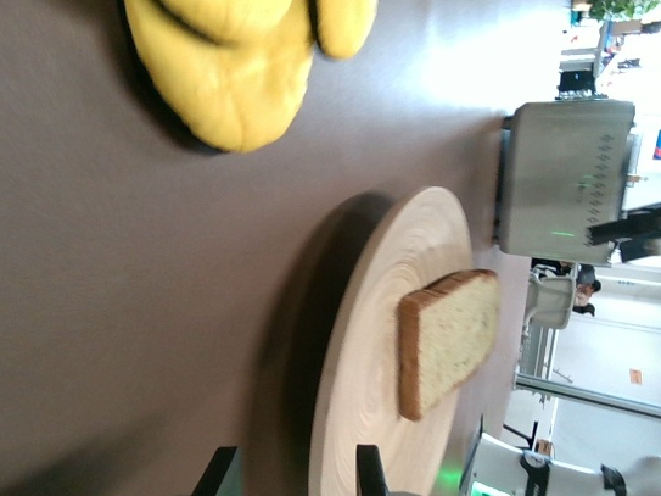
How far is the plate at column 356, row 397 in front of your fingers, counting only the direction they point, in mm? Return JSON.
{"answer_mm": 155}
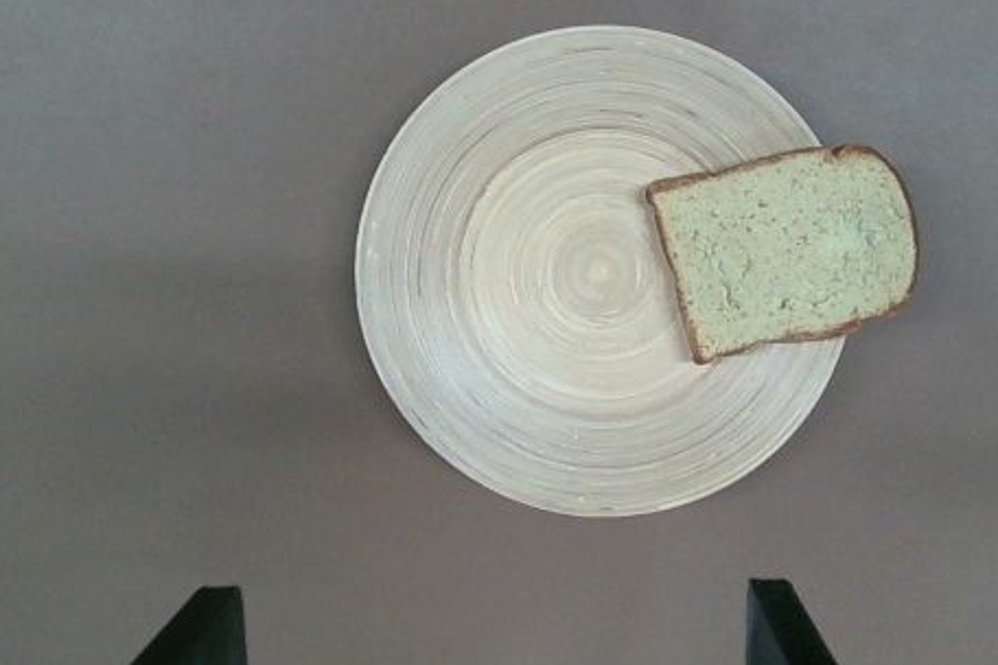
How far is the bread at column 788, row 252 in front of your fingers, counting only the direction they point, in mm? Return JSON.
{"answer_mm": 333}
